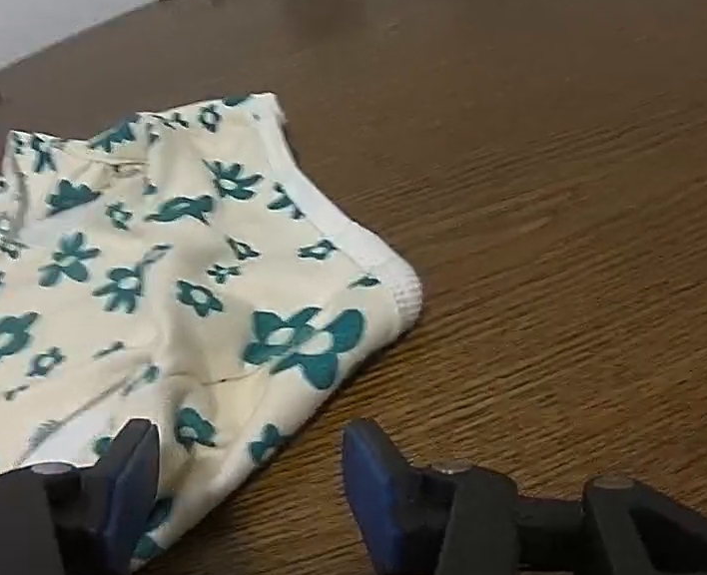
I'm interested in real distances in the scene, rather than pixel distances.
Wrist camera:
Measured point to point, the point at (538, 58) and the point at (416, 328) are eighteen centimetres apart.
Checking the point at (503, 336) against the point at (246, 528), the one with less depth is the point at (246, 528).
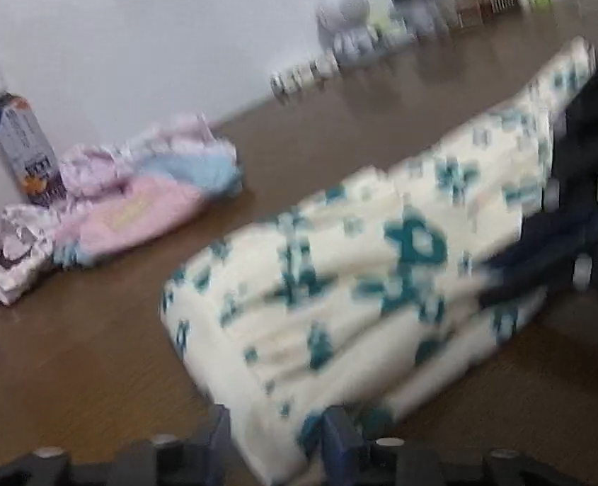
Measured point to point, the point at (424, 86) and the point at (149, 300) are thirty-nine centimetres apart.
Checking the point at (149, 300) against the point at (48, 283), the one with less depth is the point at (149, 300).
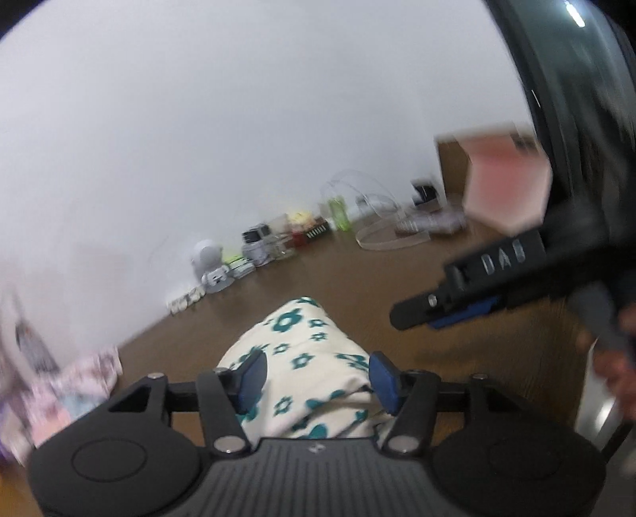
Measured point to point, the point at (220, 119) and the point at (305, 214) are thirty-nine centimetres apart.
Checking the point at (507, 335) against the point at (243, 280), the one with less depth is the point at (507, 335).
